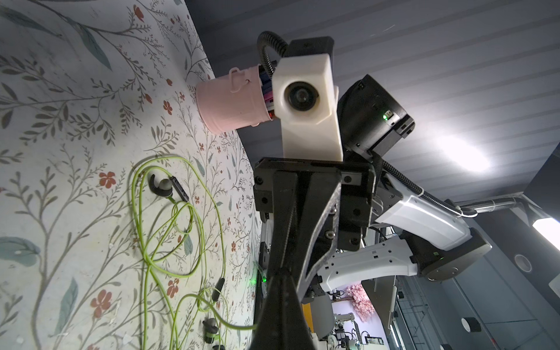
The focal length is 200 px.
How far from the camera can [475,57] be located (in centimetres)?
46.4

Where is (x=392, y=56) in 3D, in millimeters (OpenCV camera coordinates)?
(268, -264, 464)

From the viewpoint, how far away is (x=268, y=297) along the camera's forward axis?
0.079 metres

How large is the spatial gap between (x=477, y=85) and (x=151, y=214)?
74.8 cm

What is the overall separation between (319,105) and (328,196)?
55 millimetres

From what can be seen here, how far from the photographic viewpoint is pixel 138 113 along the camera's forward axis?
0.696 feet

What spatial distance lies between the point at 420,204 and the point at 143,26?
444mm

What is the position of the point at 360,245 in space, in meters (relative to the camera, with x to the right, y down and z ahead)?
(0.068, 0.055, 0.165)

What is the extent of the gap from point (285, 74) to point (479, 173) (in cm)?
88.1

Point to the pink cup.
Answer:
(230, 103)

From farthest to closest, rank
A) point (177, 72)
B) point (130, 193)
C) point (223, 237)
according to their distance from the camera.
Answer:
point (223, 237) > point (177, 72) > point (130, 193)

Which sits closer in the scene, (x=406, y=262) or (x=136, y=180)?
(x=136, y=180)

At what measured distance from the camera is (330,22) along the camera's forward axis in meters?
0.430

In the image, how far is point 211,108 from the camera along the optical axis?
13.21 inches

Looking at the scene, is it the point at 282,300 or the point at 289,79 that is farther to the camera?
the point at 289,79

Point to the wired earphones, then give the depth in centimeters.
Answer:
[162, 188], 21.1 centimeters

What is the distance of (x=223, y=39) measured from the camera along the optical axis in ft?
1.470

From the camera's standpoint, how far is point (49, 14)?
0.148 m

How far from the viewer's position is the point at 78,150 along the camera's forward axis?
15.1cm
